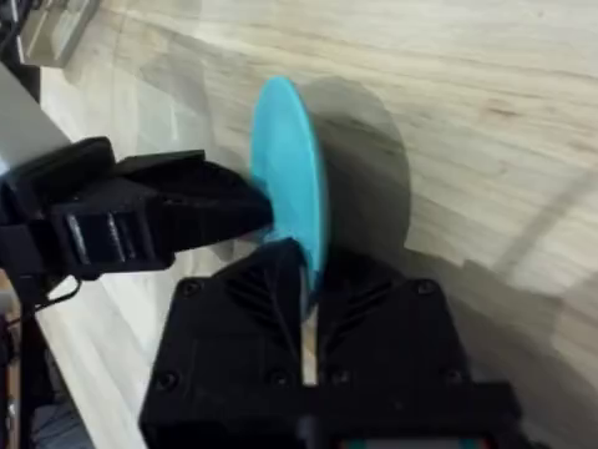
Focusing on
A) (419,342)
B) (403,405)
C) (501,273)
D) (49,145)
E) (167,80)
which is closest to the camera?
(403,405)

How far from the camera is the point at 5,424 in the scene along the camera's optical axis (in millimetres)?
1401

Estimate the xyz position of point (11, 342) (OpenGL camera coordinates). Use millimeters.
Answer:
(-824, -338, -1321)

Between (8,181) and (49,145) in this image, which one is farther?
(49,145)

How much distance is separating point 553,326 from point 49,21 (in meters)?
0.580

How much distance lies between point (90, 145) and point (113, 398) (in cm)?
34.6

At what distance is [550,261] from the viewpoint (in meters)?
0.152

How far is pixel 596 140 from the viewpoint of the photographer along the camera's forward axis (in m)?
0.139

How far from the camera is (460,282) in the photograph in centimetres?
17.8

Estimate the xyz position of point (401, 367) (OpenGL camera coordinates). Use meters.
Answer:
(0.029, -0.041, -0.130)

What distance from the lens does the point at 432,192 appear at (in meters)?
0.184

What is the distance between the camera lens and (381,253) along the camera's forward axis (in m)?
0.206

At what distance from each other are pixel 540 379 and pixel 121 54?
1.329 ft

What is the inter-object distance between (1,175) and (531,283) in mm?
236

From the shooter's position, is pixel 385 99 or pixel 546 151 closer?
pixel 546 151

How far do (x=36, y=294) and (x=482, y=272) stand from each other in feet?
0.675

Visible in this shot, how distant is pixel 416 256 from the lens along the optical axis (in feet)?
0.631

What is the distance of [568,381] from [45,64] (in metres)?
0.592

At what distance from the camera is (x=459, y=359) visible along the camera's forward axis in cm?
13.6

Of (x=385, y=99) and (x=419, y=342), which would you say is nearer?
(x=419, y=342)

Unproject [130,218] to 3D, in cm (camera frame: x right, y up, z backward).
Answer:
(-7.8, 0.3, -21.2)

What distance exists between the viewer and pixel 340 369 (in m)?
0.126

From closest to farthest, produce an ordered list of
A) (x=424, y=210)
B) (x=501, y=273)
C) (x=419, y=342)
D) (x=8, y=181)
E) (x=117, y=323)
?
(x=419, y=342)
(x=501, y=273)
(x=424, y=210)
(x=8, y=181)
(x=117, y=323)
